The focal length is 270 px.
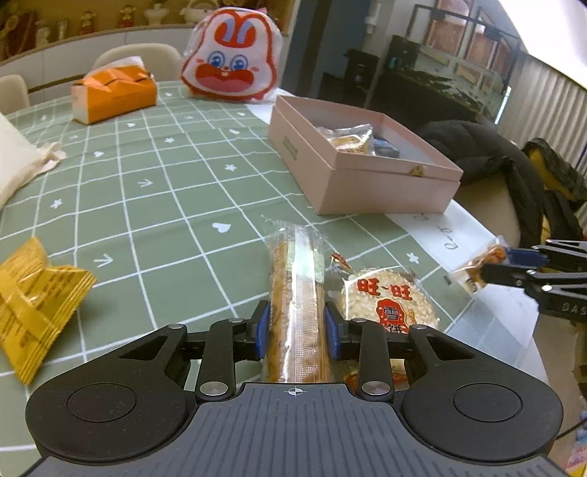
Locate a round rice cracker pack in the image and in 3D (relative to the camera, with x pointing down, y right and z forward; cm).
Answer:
(389,297), at (3.6, 6.3, 17.3)

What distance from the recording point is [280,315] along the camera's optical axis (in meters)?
0.129

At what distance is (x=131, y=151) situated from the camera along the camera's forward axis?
11.33 inches

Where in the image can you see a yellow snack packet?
(33, 300)

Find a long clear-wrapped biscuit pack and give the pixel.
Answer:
(295, 294)

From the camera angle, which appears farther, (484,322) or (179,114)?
(179,114)

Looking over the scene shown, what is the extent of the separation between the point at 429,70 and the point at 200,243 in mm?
2361

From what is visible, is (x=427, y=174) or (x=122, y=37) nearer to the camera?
(x=427, y=174)

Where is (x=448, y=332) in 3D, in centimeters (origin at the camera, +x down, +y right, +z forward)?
(7.2, 12.3, 18.6)

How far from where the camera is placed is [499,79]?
4.302 feet

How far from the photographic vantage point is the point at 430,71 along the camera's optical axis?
5.589ft

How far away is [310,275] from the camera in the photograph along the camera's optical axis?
149 millimetres

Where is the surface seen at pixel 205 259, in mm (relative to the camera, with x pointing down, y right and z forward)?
(12, -64, 193)

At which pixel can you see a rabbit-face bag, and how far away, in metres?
(230, 62), 0.450 metres

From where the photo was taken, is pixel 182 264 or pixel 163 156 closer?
pixel 182 264

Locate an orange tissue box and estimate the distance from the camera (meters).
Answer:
(113, 93), 0.336 meters

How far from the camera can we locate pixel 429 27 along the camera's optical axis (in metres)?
1.749

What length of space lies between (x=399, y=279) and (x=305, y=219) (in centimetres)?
10.4

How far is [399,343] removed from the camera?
9.1 cm

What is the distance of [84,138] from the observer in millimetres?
296

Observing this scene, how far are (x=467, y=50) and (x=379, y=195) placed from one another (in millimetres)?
3374

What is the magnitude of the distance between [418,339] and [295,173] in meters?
0.248
